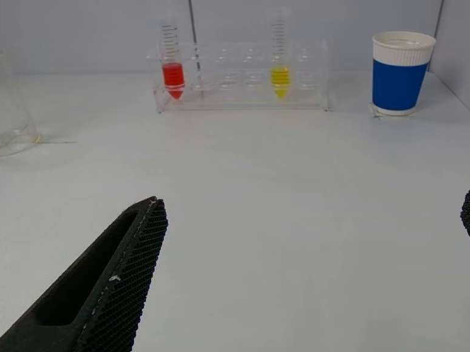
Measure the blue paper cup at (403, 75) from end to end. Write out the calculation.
True span ≈ 11.1 cm
Edges: (403, 115), (404, 31)
Apparent span = sqrt((404 - 403)^2 + (115 - 31)^2) = 84 px
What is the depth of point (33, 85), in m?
0.631
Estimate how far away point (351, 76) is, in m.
0.647
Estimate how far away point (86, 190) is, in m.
0.385
